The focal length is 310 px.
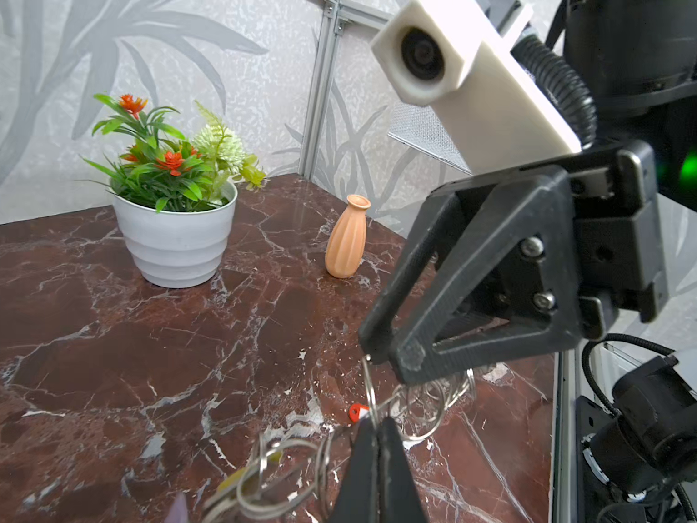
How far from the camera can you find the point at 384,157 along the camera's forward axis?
0.743 metres

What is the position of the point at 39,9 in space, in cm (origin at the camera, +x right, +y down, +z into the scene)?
(-35.8, -27.5, 39.6)

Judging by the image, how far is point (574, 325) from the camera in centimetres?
11.2

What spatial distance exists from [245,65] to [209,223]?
0.399 meters

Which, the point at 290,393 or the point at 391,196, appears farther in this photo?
the point at 391,196

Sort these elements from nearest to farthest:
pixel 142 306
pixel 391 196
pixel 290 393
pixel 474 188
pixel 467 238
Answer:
pixel 467 238
pixel 474 188
pixel 290 393
pixel 142 306
pixel 391 196

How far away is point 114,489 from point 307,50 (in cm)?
76.3

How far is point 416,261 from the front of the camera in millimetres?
129

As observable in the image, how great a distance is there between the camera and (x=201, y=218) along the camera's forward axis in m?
0.360

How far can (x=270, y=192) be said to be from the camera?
704mm

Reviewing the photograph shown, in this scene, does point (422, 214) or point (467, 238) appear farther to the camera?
point (422, 214)

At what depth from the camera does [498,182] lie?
0.396 feet

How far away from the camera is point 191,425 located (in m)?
0.297

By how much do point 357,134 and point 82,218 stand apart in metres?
0.549

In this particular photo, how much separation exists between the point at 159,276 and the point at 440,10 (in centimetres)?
41.0

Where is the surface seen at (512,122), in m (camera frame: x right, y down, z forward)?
(0.065, -0.052, 0.115)

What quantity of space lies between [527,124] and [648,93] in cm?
7.6

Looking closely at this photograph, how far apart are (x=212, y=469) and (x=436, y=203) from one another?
27.9 centimetres

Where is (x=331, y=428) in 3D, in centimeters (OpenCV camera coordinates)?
(-1.6, 16.2, 32.3)

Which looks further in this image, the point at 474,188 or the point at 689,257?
the point at 689,257

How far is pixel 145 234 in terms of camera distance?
35.6 cm

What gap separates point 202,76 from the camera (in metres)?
0.565

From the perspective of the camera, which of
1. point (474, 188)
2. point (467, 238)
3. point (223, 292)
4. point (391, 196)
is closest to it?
point (467, 238)
